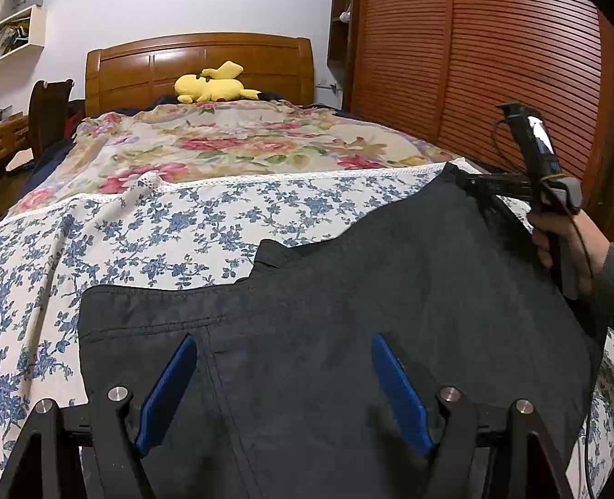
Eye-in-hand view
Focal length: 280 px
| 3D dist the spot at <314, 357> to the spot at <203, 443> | 0.09 metres. |
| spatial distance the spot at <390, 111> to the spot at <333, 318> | 1.31 metres. |
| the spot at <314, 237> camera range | 0.37 metres. |
